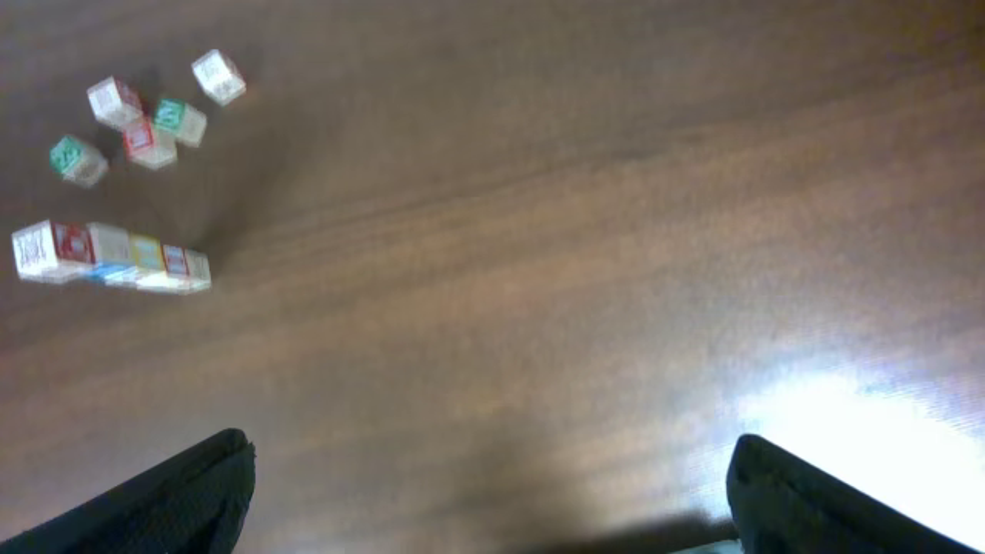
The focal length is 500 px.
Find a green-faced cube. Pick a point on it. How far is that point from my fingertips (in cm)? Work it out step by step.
Where the fingertips would meet: at (487, 459), depth ≈ 9.5 cm
Green-faced cube: at (77, 159), depth ≈ 48.4 cm
Ahead = object depth − fingertip depth = 48.4 − 9.5 = 38.9 cm
Right of the fingertips ≈ -40.2 cm
Down from the fingertips ≈ -14.9 cm
Total distance = √(ahead² + right² + down²) = √(38.9² + (-40.2)² + (-14.9)²) = 57.9 cm
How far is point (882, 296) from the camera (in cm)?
41.0
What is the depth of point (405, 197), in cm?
46.9
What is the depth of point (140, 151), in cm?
47.6
